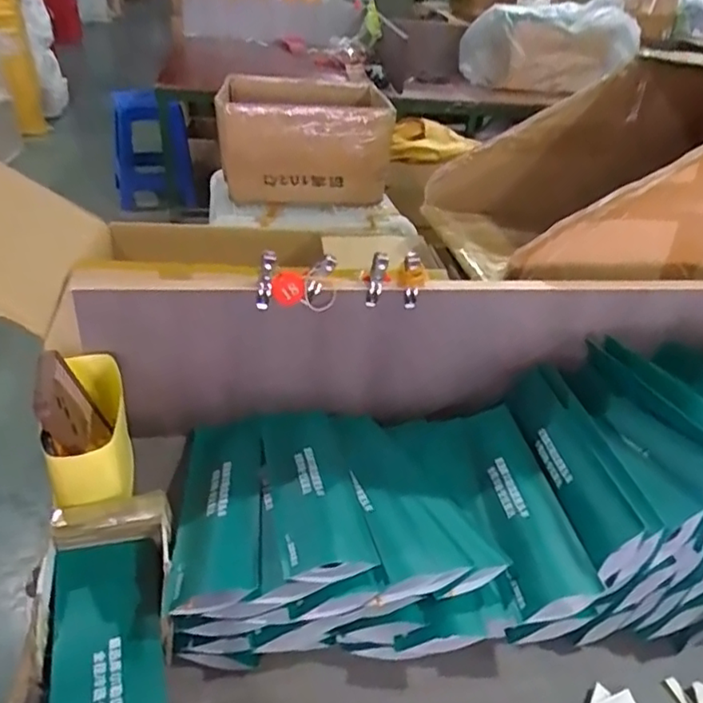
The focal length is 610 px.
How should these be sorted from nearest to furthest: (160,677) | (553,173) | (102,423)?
(160,677), (102,423), (553,173)

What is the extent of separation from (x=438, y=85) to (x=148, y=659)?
2.308m

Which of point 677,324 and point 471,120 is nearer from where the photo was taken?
point 677,324

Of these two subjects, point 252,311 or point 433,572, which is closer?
point 433,572

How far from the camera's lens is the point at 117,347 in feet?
2.216

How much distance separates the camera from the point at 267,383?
0.722 metres

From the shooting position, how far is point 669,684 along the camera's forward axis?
1.744 feet

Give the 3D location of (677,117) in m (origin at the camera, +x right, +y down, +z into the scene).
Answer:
(0.535, -0.386, 1.011)

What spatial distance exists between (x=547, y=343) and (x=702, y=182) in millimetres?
266

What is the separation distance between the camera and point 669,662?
55.4 cm

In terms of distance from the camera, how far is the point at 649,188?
0.727 meters

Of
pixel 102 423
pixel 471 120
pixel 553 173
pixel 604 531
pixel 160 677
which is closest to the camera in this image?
pixel 160 677

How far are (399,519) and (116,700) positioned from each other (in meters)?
0.263

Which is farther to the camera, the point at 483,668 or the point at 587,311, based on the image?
the point at 587,311

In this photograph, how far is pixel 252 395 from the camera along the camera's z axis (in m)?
0.730

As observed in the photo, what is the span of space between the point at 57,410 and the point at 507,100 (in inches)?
88.99

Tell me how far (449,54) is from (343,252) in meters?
1.818

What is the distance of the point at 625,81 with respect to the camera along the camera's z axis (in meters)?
0.978

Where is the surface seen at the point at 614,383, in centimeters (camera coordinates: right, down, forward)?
(28.1, 3.5, 65.6)

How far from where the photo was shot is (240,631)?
492 millimetres

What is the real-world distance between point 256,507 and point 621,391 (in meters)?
0.392

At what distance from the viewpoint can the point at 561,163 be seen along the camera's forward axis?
1047mm

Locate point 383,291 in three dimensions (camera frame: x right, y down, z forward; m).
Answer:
(0.035, -0.064, 0.657)
